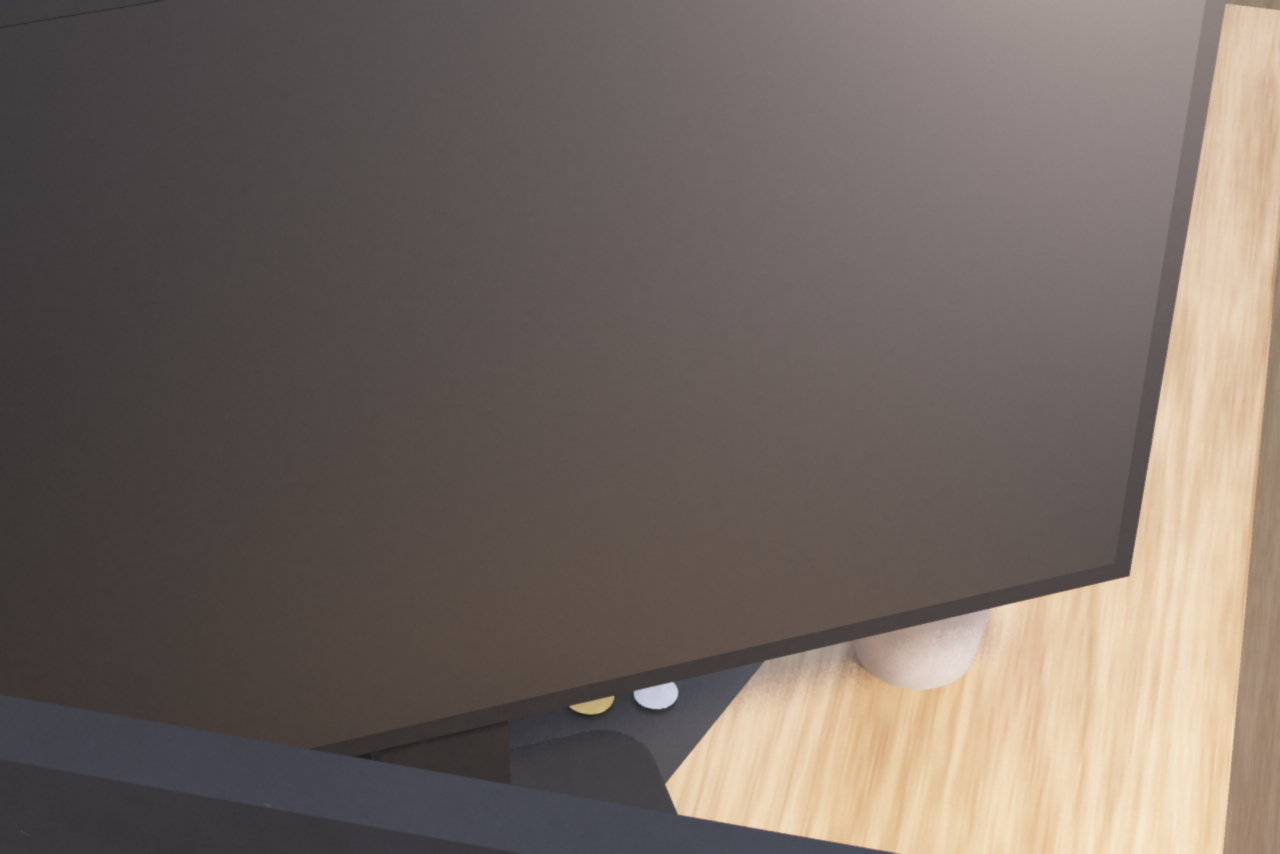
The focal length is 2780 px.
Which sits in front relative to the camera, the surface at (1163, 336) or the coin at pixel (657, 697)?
The surface at (1163, 336), I think.
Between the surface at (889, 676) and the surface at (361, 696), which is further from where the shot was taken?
My answer is the surface at (889, 676).
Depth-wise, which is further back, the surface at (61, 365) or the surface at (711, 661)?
The surface at (711, 661) is deeper.
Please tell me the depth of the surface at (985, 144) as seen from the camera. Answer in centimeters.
102.8 centimetres from the camera.
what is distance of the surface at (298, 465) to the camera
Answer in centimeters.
102.6 centimetres from the camera.
